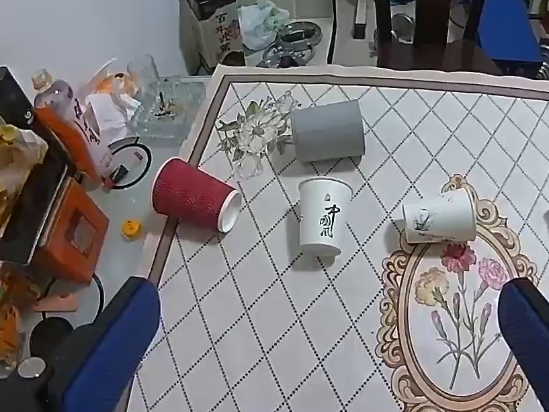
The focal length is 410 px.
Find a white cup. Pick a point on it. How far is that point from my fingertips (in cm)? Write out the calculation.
Where the fingertips would meet: pixel (324, 265), depth ~ 13.1 cm
White cup: pixel (439, 220), depth ~ 49.5 cm
Ahead = object depth - fingertip depth = 49.5 - 13.1 = 36.4 cm
Right of the fingertips ~ 14.1 cm
Down from the fingertips ~ 4.2 cm
Straight-line distance = sqrt(ahead**2 + right**2 + down**2) = sqrt(36.4**2 + 14.1**2 + 4.2**2) = 39.3 cm
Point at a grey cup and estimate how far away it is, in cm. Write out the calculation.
Pixel: (328, 131)
Edge pixels: (292, 136), (363, 127)
Apparent span = sqrt((363 - 292)**2 + (136 - 127)**2) = 72 px
Actual span ~ 10.0 cm
Distance = focal length * actual span / apparent span = 410 * 10.0 / 72 = 56.9 cm
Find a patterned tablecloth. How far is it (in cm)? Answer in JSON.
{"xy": [296, 334], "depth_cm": 47.0}
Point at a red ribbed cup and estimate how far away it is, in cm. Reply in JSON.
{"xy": [195, 203], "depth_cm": 52.7}
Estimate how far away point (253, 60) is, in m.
1.282
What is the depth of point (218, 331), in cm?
47.6
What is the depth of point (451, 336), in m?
0.453
